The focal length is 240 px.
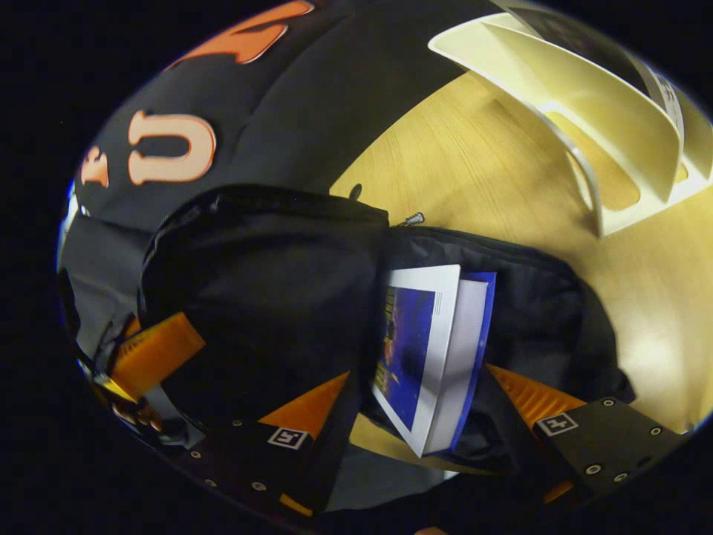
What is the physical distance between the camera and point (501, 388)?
0.09 meters

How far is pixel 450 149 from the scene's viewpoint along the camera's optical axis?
0.32 m

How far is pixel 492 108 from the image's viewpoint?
0.811 ft

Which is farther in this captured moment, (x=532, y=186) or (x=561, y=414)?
(x=532, y=186)

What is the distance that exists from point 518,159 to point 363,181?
0.38m

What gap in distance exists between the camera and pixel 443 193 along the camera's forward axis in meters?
0.32

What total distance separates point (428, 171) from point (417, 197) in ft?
0.18

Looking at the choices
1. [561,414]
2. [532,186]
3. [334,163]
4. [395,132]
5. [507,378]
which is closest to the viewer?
[561,414]

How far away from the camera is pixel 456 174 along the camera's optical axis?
0.30 meters

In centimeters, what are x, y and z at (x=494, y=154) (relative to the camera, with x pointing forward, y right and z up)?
(24.8, 17.5, 17.8)

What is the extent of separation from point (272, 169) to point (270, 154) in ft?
0.20

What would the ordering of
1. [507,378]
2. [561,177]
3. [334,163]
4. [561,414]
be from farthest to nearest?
[334,163]
[561,177]
[507,378]
[561,414]

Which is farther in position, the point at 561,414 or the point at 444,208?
the point at 444,208

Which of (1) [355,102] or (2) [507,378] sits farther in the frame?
(1) [355,102]

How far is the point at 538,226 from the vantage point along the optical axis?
195mm

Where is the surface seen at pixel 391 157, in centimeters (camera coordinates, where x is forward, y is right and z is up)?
(45.7, 6.4, 26.5)

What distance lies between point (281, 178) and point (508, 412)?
0.72 meters

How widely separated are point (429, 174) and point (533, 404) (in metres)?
0.38

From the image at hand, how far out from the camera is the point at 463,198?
288 millimetres

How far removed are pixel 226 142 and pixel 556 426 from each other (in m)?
0.67

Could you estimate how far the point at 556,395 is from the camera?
0.06m

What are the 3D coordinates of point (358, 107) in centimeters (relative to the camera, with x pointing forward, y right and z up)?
(41.4, -1.9, 39.7)

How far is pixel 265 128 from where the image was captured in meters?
0.42
